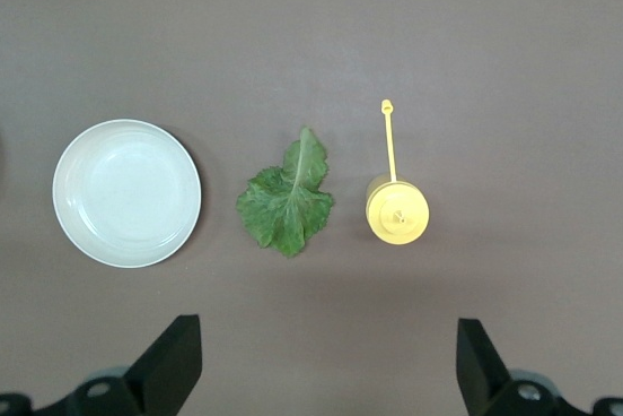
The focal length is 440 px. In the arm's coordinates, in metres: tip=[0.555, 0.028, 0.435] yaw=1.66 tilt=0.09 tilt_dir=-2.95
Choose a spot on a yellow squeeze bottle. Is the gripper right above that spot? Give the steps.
Yellow squeeze bottle: pixel (397, 208)
Going straight down, the gripper lands at: (353, 205)
Gap right in the image ≈ 0.046 m
Gap up in the image ≈ 0.016 m
Image right, in the arm's axes = (cos(yaw), sin(yaw)) = (cos(1.66), sin(1.66)) = (-0.089, 0.996)
Image up, in the arm's axes = (-sin(yaw), cos(yaw)) = (-0.996, -0.089)
Move = gap right × image right + gap up × image up = 0.046 × (-0.089, 0.996) + 0.016 × (-0.996, -0.089) = (-0.020, 0.044) m
Target = tip + move = (0.555, 0.028) + (-0.020, 0.044) = (0.535, 0.072) m
Length of the move = √((-0.020)² + 0.044²) = 0.048 m
Lined up (within 0.02 m)? 0.048 ≥ 0.02, so no
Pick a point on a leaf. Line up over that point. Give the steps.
Leaf: pixel (282, 207)
Going straight down, the gripper lands at: (353, 205)
Gap right in the image ≈ -0.094 m
Gap up in the image ≈ 0.000 m
Image right, in the arm's axes = (cos(yaw), sin(yaw)) = (cos(1.66), sin(1.66)) = (-0.089, 0.996)
Image up, in the arm's axes = (-sin(yaw), cos(yaw)) = (-0.996, -0.089)
Move = gap right × image right + gap up × image up = -0.094 × (-0.089, 0.996) + 0.000 × (-0.996, -0.089) = (0.008, -0.094) m
Target = tip + move = (0.555, 0.028) + (0.008, -0.094) = (0.563, -0.066) m
Length of the move = √(0.008² + (-0.094)²) = 0.094 m
Lined up to begin with (within 0.02 m)? 0.094 ≥ 0.02, so no
